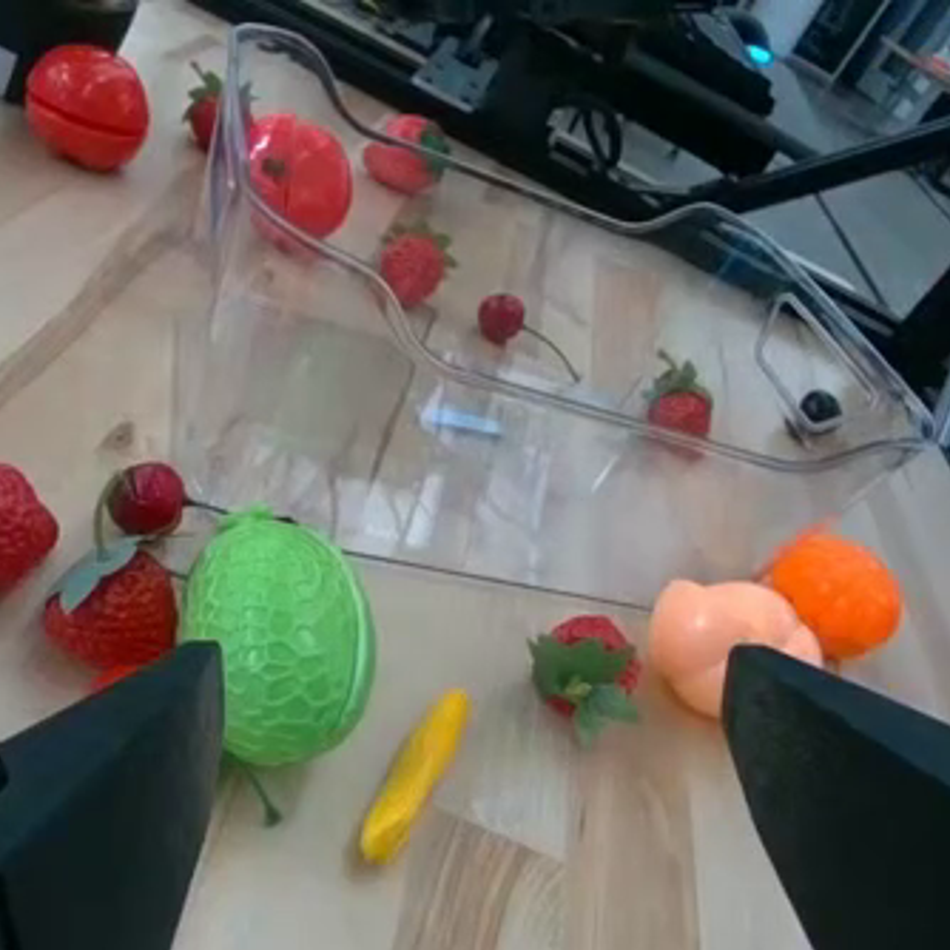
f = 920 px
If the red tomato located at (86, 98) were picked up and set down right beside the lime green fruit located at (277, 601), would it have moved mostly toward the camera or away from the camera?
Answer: toward the camera
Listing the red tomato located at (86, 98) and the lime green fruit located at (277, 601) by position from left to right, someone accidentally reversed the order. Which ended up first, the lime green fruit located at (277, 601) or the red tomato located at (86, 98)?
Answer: the lime green fruit
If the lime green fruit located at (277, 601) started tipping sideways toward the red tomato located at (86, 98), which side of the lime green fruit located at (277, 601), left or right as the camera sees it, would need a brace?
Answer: left
